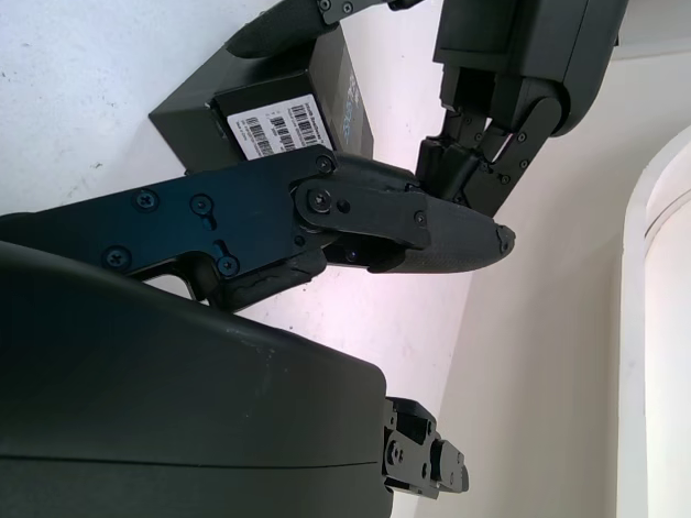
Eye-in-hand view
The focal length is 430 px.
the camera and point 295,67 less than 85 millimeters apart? No
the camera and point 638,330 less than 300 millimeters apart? No
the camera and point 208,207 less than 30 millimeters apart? No
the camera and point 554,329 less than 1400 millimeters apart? Yes
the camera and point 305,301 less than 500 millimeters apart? Yes
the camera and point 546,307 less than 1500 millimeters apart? Yes
